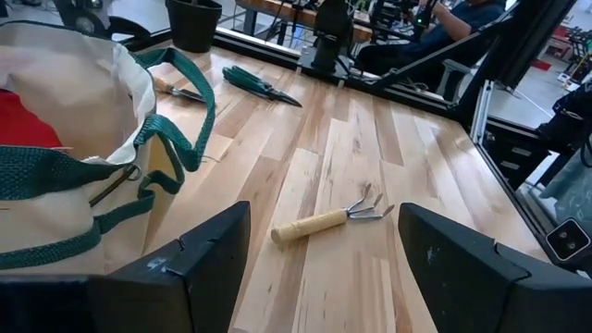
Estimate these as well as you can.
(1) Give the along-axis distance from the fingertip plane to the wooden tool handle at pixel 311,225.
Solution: ~7.0 inches.
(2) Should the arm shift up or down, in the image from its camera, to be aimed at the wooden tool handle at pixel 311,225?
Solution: Down.
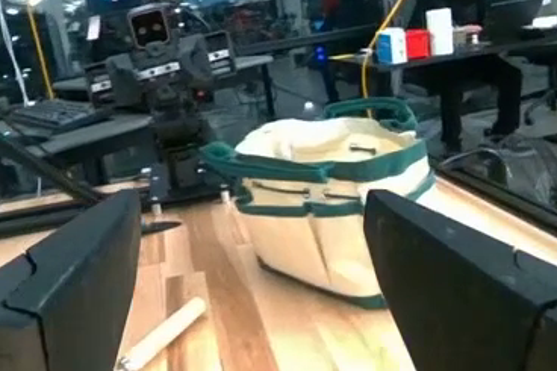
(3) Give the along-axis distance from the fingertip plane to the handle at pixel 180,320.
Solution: ~10.1 inches.
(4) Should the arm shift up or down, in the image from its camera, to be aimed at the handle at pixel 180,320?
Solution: Down.
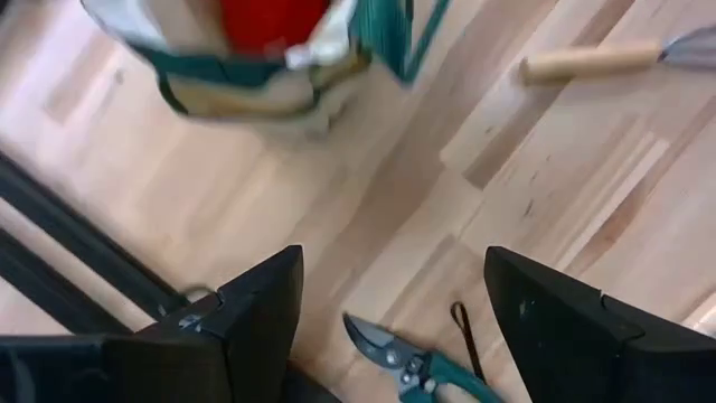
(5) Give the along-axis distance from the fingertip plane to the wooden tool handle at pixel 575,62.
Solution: ~6.8 inches.
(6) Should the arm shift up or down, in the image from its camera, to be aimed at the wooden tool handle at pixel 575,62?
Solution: Up.
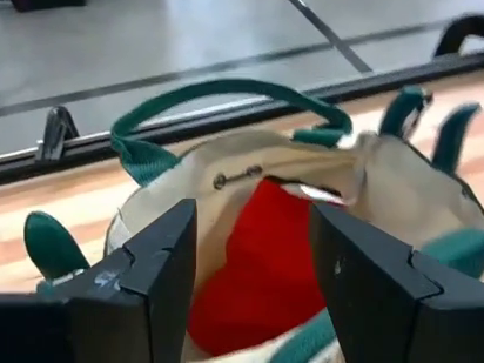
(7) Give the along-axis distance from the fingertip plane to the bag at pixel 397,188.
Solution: ~4.3 inches.
